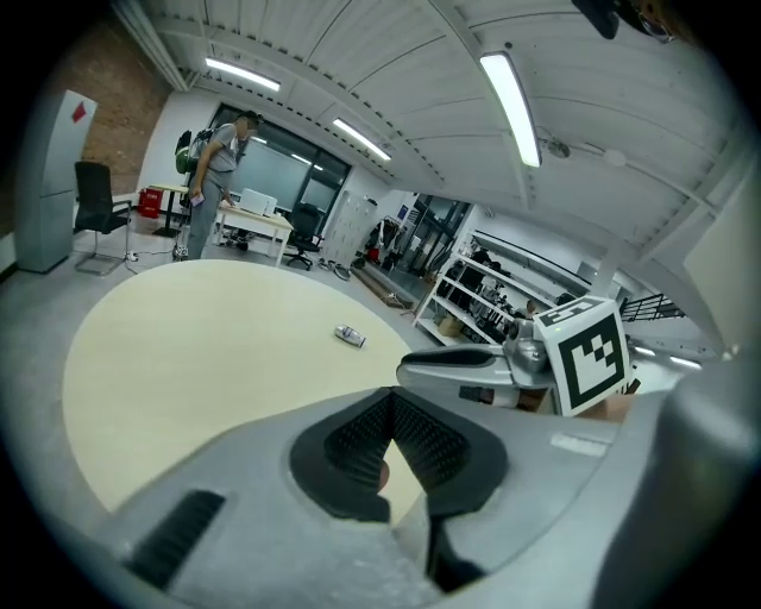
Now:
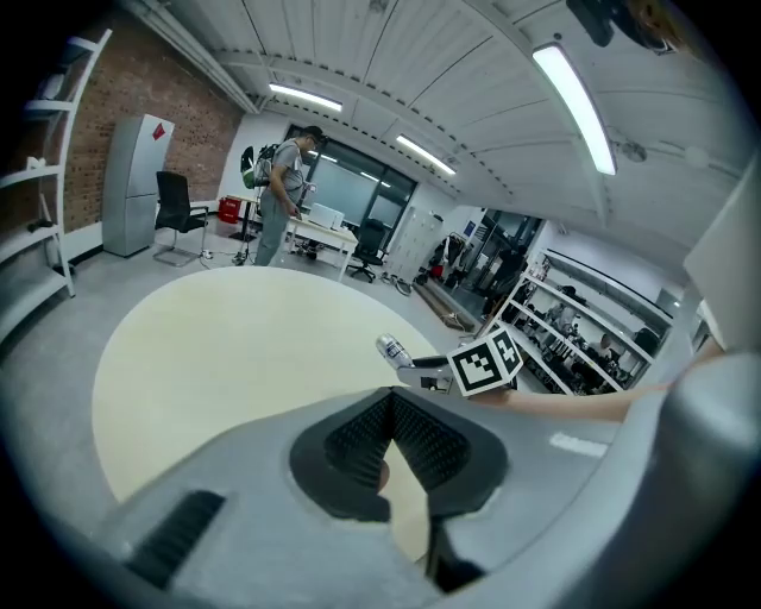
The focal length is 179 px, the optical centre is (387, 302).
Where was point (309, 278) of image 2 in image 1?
[255, 271]
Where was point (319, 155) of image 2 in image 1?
[249, 136]
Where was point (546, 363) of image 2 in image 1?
[480, 328]
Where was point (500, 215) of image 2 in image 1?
[431, 200]
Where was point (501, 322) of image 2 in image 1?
[436, 297]
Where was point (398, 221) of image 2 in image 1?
[332, 206]
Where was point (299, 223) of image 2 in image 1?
[228, 211]
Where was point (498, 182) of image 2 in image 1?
[431, 169]
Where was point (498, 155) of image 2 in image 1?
[433, 143]
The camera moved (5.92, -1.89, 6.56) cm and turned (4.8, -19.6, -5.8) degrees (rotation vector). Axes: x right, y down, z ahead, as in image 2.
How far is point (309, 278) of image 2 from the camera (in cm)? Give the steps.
In image 1: (255, 271)
Lens distortion: too large to triangulate
Depth ≈ 78.3 cm
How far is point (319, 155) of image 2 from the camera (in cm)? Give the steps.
In image 1: (249, 136)
Lens distortion: too large to triangulate
Depth ≈ 349.4 cm
